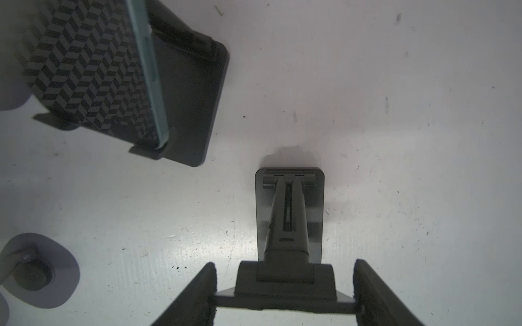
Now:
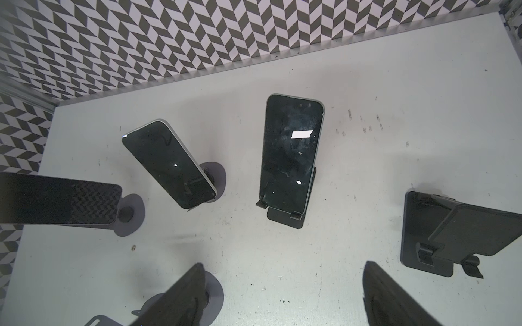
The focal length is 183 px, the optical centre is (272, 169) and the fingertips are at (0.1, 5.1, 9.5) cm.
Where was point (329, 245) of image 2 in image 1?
[246, 192]
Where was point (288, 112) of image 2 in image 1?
out of view
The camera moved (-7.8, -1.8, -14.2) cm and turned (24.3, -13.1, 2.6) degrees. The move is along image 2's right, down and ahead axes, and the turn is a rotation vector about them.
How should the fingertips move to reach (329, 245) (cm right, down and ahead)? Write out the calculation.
Same point in image 1: (246, 192)
Lens distortion: small, but non-square pixels can throw off triangulation
Estimated depth: about 31.5 cm
Right of the camera: about 9.9 cm
Down from the camera: about 12.2 cm
From the fingertips = (right, down, depth) - fingertips = (9.9, 12.2, 31.5) - (0.1, 5.1, 9.5) = (9.8, 7.1, 22.0) cm
Between the fingers? no
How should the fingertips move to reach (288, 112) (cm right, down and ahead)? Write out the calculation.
Same point in image 1: out of view, so can't triangulate
Estimated depth: about 21.9 cm
Right of the camera: about 1.9 cm
Down from the camera: about -6.3 cm
From the fingertips = (right, down, depth) - fingertips = (1.9, -6.3, 21.9) - (0.1, 5.1, 9.5) = (1.8, -11.4, 12.4) cm
Between the fingers? no
